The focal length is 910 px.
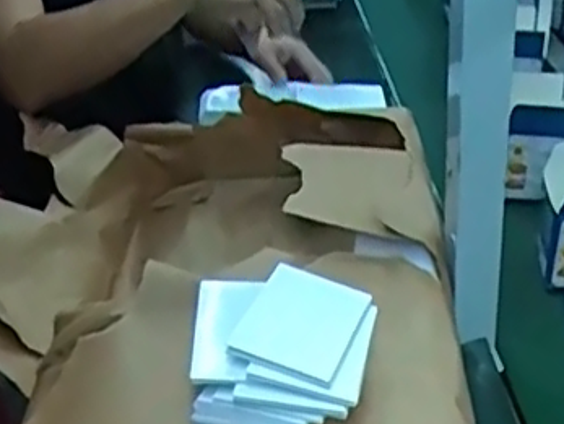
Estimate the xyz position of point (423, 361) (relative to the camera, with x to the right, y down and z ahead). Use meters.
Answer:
(0.104, 0.110, 0.665)

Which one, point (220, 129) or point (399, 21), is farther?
point (399, 21)

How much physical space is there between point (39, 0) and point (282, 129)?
320mm

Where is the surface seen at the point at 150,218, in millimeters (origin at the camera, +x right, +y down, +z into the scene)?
(-143, 7, 1006)

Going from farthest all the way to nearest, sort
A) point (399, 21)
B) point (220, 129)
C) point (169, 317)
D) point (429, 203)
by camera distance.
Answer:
point (399, 21) → point (220, 129) → point (429, 203) → point (169, 317)

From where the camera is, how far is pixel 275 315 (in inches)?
24.99

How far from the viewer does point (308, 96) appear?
1035 mm

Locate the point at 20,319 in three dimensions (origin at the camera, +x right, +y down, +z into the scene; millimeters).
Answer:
(-232, 95, 827)

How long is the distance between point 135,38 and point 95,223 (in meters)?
0.194

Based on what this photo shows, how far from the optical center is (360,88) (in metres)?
1.014

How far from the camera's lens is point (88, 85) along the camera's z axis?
97.6cm

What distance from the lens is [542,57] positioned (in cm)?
108.2

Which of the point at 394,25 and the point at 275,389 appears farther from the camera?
the point at 394,25

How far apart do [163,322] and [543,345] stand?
0.349 metres

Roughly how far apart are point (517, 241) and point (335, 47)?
0.597m

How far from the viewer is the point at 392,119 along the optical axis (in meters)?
0.931

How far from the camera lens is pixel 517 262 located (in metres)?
0.894

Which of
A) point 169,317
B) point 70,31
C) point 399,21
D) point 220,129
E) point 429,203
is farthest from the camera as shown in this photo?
point 399,21

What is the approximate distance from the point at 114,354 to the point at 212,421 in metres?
0.130

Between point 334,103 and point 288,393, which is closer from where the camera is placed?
point 288,393

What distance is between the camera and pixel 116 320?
742 millimetres

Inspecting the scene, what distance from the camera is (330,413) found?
1.951ft

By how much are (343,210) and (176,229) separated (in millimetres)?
288
